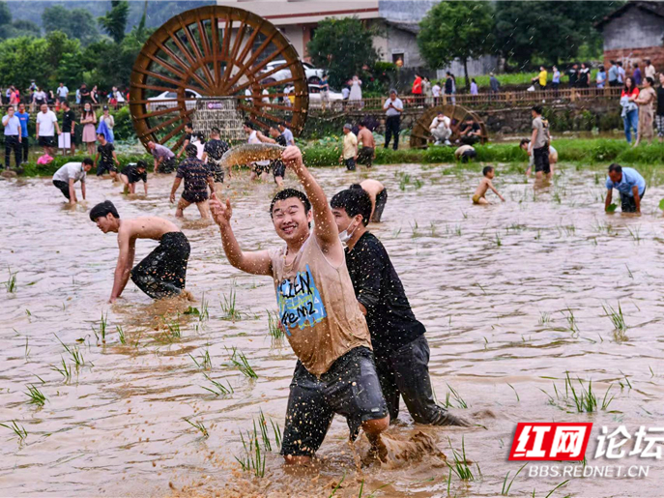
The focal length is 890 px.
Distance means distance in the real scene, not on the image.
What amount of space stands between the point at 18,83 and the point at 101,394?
156 feet

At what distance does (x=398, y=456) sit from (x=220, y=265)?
21.7 feet

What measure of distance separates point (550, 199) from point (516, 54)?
106 ft

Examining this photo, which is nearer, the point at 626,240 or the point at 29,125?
the point at 626,240

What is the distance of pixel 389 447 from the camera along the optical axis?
15.1 ft

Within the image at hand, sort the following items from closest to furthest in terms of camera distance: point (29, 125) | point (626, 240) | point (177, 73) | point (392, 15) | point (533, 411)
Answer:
point (533, 411)
point (626, 240)
point (177, 73)
point (29, 125)
point (392, 15)

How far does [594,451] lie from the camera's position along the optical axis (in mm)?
4678

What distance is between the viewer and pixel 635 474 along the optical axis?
4422 mm

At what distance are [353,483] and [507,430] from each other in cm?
114

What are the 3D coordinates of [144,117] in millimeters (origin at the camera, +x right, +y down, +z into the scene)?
(-5507, -3860, 26182)

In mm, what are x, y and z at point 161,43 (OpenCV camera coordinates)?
(-4880, -5905, 25583)

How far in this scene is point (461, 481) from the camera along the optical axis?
14.4 ft

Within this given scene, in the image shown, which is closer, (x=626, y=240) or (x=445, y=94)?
(x=626, y=240)

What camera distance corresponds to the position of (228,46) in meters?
25.3

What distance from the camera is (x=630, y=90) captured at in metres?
26.2

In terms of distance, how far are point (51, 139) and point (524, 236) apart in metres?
17.1

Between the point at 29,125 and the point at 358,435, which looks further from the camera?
the point at 29,125

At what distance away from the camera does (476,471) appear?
450cm

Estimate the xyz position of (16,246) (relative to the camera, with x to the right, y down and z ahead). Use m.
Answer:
(-4.61, -0.04, 13.02)

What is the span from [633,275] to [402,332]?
5063 mm

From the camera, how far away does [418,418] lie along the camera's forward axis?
201 inches

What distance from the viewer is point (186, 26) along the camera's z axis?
25.3 m

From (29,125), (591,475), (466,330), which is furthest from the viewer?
(29,125)
